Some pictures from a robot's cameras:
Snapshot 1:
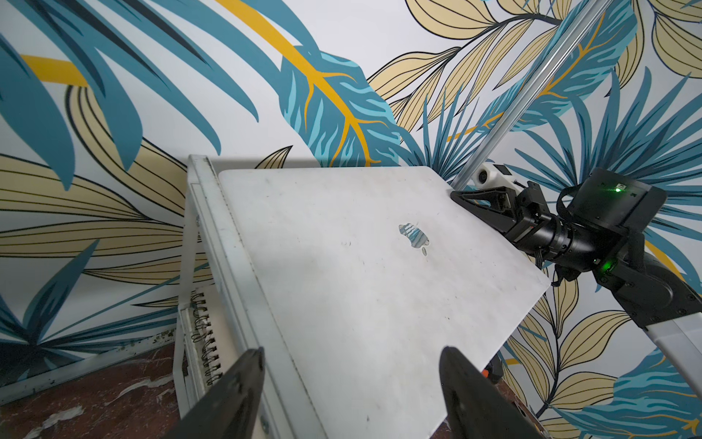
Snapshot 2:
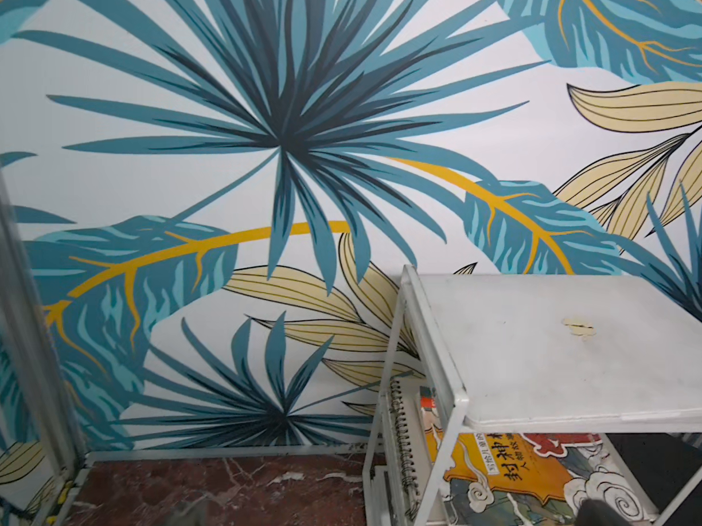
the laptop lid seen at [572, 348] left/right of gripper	right
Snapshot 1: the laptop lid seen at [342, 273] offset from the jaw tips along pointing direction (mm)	85
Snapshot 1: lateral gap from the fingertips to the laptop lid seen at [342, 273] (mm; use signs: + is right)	-6
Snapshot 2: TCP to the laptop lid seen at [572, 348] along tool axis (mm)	242
